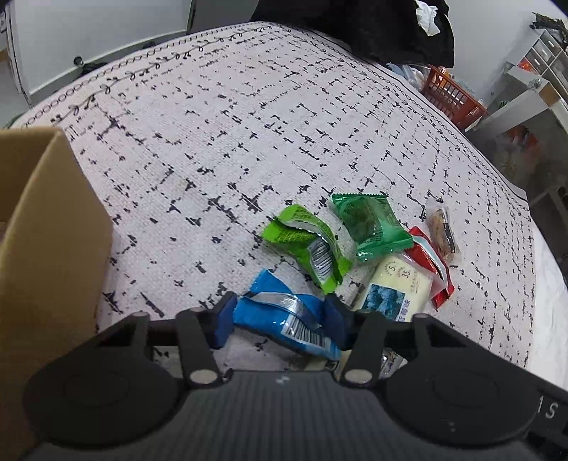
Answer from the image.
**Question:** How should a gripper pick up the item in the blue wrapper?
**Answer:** Close the fingers gently around it so that the wrapper and its contents aren't crushed.

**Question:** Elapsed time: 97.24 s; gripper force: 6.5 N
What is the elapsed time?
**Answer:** The elapsed time is 97.24 s.

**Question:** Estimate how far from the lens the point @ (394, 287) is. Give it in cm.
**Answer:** about 16.2 cm

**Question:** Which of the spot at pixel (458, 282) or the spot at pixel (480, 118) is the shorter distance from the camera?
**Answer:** the spot at pixel (458, 282)

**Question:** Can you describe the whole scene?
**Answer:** A black gripper is reaching toward a small pile of wrapped items in blue, green, red and cream on a white surface speckled with dark marks. The side of a brown cardboard box is at the left. In the background there is a reddish-brown basket and some dark material near the far edge of the surface.

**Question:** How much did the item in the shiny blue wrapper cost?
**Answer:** Can't tell from the photo.

